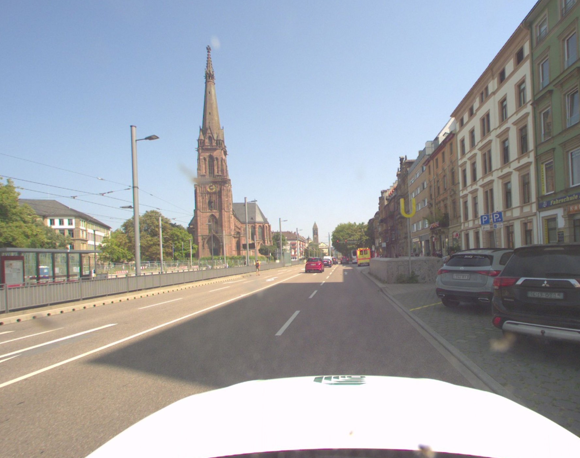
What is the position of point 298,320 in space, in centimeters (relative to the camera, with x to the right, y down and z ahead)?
(24, 222, 772)

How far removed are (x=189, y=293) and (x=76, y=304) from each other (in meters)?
4.79

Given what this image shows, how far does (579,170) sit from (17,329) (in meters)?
29.0

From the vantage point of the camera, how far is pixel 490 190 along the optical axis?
26455 mm

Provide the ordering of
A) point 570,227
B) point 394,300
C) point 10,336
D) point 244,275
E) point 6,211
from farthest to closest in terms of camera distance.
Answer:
1. point 6,211
2. point 244,275
3. point 570,227
4. point 394,300
5. point 10,336

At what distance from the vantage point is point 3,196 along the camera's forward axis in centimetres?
6592

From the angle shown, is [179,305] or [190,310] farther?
[179,305]

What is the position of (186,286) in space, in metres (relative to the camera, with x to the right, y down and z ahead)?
(-6.81, 3.91, 22.48)

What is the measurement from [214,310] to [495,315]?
784cm

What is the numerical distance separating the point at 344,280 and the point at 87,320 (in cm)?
1425

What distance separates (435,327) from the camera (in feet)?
19.7

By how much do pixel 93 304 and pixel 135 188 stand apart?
702cm

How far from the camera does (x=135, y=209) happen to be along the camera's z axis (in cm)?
1882

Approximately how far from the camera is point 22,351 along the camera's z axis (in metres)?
6.37

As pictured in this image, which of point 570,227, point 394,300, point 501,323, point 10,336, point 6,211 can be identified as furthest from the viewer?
point 6,211

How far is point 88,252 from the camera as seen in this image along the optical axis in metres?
28.7

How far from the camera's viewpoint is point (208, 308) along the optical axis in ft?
33.7

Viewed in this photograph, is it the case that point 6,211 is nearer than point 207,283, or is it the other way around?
point 207,283

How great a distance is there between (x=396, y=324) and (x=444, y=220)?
116ft

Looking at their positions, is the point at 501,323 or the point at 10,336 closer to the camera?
the point at 501,323

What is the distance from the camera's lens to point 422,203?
50378 mm

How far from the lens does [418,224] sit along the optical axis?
54214 mm

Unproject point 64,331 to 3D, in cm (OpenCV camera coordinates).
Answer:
(-530, 246, 829)
